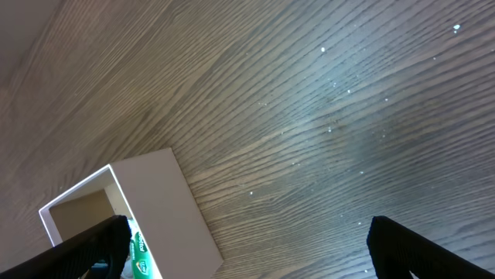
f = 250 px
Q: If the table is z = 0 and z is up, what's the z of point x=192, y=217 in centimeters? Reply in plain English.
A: Its height is 2.1 cm.
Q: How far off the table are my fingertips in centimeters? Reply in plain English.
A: I'd estimate 21.1 cm.
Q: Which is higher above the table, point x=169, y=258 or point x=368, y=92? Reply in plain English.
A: Point x=169, y=258 is higher.
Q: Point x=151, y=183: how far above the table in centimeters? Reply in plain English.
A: Its height is 6.1 cm.
